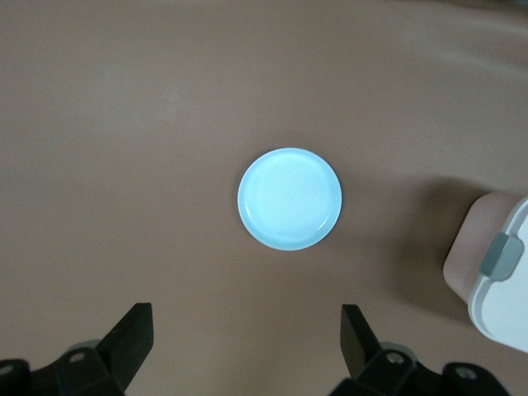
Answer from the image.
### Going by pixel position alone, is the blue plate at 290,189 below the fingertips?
No.

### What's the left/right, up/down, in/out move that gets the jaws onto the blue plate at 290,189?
5.3 cm to the right, 4.8 cm up, 42.5 cm forward.

